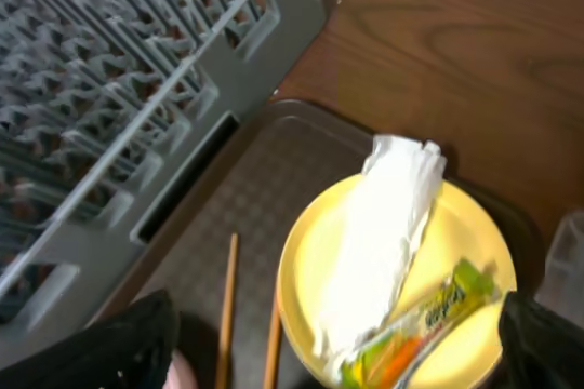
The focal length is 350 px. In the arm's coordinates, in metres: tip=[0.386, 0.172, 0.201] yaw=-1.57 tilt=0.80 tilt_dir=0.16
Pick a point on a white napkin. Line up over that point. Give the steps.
White napkin: pixel (392, 196)
Going straight down, the gripper lands at: (373, 323)
Offset right in the picture: about 0.018 m
Offset up in the picture: about 0.097 m
Picture right, in the arm's axes = (cos(yaw), sin(yaw)) = (cos(-1.57), sin(-1.57)) = (0.001, -1.000)
Picture up, in the arm's axes = (-sin(yaw), cos(yaw)) = (1.000, 0.001)
Move = offset right * picture right + offset up * picture up = 0.018 * (0.001, -1.000) + 0.097 * (1.000, 0.001) = (0.097, -0.018) m
New position = tip + move = (0.386, 0.172) + (0.097, -0.018) = (0.483, 0.154) m
Distance to move = sqrt(0.097^2 + (-0.018)^2) = 0.099 m
Lined up before moving (within 0.02 m)? 0.099 >= 0.02, so no
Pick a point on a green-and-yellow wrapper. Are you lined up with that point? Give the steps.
Green-and-yellow wrapper: pixel (382, 363)
Going straight down, the gripper lands at: (373, 323)
Offset right in the picture: about 0.006 m
Offset up in the picture: about -0.028 m
Picture right, in the arm's axes = (cos(yaw), sin(yaw)) = (cos(-1.57), sin(-1.57)) = (0.001, -1.000)
Picture up, in the arm's axes = (-sin(yaw), cos(yaw)) = (1.000, 0.001)
Move = offset right * picture right + offset up * picture up = 0.006 * (0.001, -1.000) + (-0.028) * (1.000, 0.001) = (-0.028, -0.006) m
New position = tip + move = (0.386, 0.172) + (-0.028, -0.006) = (0.358, 0.166) m
Distance to move = sqrt((-0.028)^2 + (-0.006)^2) = 0.029 m
Lined up (within 0.02 m)? 0.029 >= 0.02, so no
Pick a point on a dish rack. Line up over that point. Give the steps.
Dish rack: pixel (129, 76)
Going straight down, the gripper lands at: (373, 323)
Offset right in the picture: about -0.265 m
Offset up in the picture: about 0.256 m
Picture right, in the arm's axes = (cos(yaw), sin(yaw)) = (cos(-1.57), sin(-1.57)) = (0.001, -1.000)
Picture up, in the arm's axes = (-sin(yaw), cos(yaw)) = (1.000, 0.001)
Move = offset right * picture right + offset up * picture up = -0.265 * (0.001, -1.000) + 0.256 * (1.000, 0.001) = (0.256, 0.265) m
New position = tip + move = (0.386, 0.172) + (0.256, 0.265) = (0.642, 0.437) m
Distance to move = sqrt(0.256^2 + 0.265^2) = 0.368 m
Lined up before moving (within 0.02 m)? 0.368 >= 0.02, so no
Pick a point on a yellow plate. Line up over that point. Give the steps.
Yellow plate: pixel (461, 233)
Going straight down, the gripper lands at: (373, 323)
Offset right in the picture: about 0.074 m
Offset up in the picture: about 0.071 m
Picture right, in the arm's axes = (cos(yaw), sin(yaw)) = (cos(-1.57), sin(-1.57)) = (0.001, -1.000)
Picture up, in the arm's axes = (-sin(yaw), cos(yaw)) = (1.000, 0.001)
Move = offset right * picture right + offset up * picture up = 0.074 * (0.001, -1.000) + 0.071 * (1.000, 0.001) = (0.071, -0.074) m
New position = tip + move = (0.386, 0.172) + (0.071, -0.074) = (0.457, 0.098) m
Distance to move = sqrt(0.071^2 + (-0.074)^2) = 0.103 m
Lined up before moving (within 0.02 m)? 0.103 >= 0.02, so no
